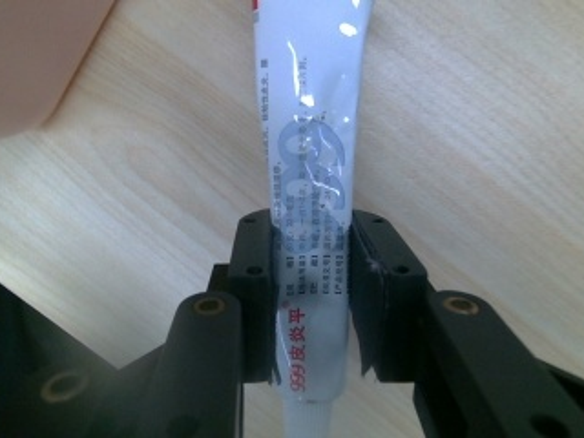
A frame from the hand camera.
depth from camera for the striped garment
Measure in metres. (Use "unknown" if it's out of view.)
unknown

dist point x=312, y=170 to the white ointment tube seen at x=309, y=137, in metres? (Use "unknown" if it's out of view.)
0.007

